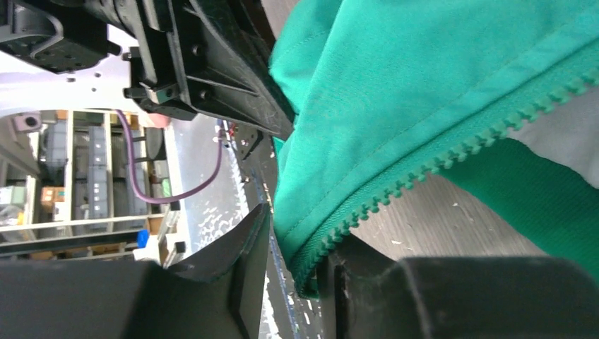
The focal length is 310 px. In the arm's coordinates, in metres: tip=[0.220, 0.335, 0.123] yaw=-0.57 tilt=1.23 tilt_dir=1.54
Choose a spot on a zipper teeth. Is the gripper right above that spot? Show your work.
Zipper teeth: at (575, 88)
Going straight down, the gripper lands at: (423, 204)
Offset right in the image ≈ 0.104 m
Offset up in the image ≈ 0.034 m
Image right, in the arm's axes = (cos(yaw), sin(yaw)) = (cos(-0.57), sin(-0.57)) = (0.842, -0.540)
Image up, in the arm's axes = (-sin(yaw), cos(yaw)) = (0.540, 0.842)
Move = offset right · image right + offset up · image up = 0.104 · (0.842, -0.540) + 0.034 · (0.540, 0.842) = (0.106, -0.028) m
New position = tip + move = (0.220, 0.335) + (0.106, -0.028) = (0.326, 0.307) m
Distance to move = √(0.106² + (-0.028)²) = 0.110 m
Lined up (within 0.02 m)? 0.110 ≥ 0.02, so no
